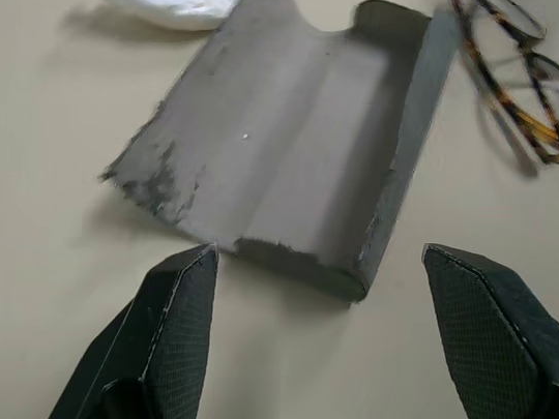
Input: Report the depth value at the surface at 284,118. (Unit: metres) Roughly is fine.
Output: 0.22m
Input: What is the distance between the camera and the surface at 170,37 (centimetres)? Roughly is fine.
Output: 25cm
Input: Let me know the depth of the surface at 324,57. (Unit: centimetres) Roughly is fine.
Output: 24cm
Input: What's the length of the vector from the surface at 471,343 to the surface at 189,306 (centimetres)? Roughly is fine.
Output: 5cm
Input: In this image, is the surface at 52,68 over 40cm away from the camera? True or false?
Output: false
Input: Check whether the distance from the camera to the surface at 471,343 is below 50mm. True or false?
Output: false
